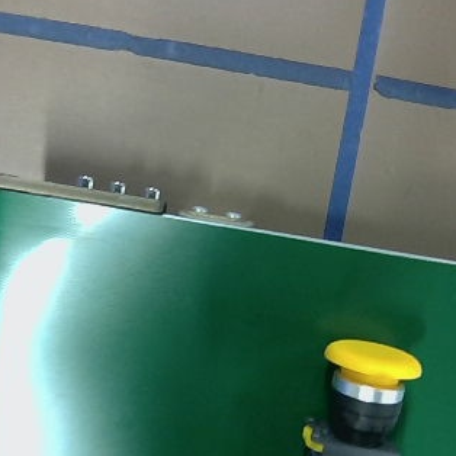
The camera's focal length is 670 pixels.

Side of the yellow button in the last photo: right.
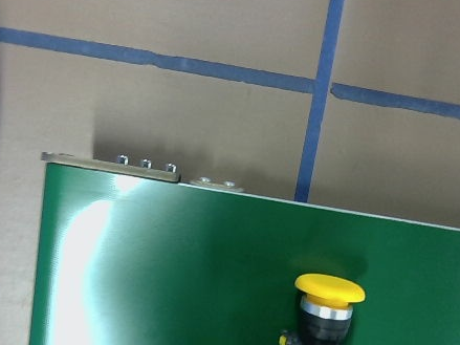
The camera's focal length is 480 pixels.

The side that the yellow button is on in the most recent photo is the right.
